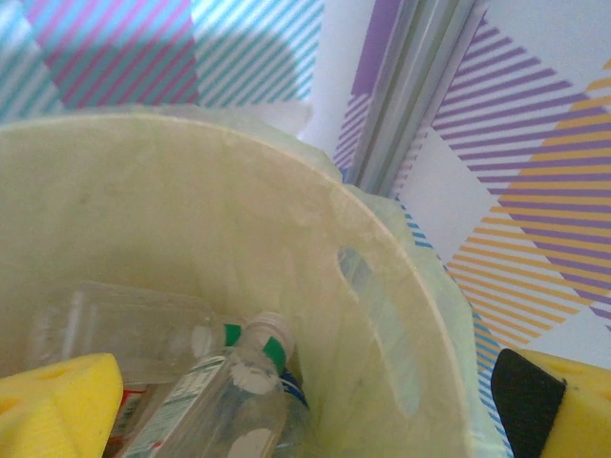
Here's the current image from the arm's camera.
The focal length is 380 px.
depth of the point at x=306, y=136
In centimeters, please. approximately 33.9 cm
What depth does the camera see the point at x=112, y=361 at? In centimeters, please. approximately 9.1 cm
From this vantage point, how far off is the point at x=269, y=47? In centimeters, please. approximately 26.0 cm
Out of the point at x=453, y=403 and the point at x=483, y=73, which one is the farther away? the point at x=483, y=73
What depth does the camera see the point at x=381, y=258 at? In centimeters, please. approximately 17.6 cm
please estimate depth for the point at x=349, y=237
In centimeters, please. approximately 18.8 cm
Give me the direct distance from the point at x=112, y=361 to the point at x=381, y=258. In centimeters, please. approximately 12.1 cm
